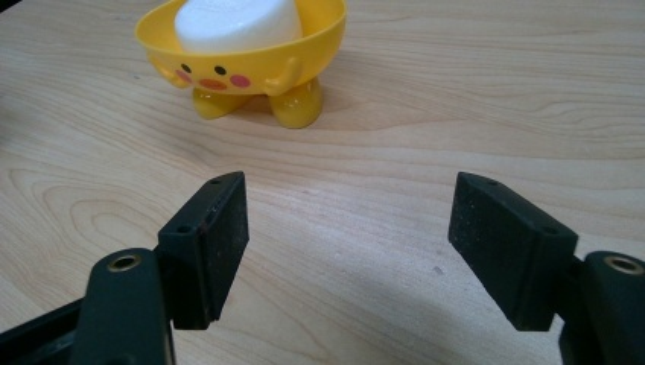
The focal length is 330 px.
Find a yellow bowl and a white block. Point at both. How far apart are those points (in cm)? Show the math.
Yellow bowl: at (274, 72), depth ≈ 15.8 cm
White block: at (221, 26), depth ≈ 15.7 cm
Gap across the image ≈ 3.3 cm
Depth gap = 15.8 - 15.7 = 0.1 cm
Distance = √(gap across the image² + depth gap²) = √(3.3² + 0.1²) = 3.3 cm
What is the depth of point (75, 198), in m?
0.197
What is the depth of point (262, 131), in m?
0.200
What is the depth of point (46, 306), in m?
0.156
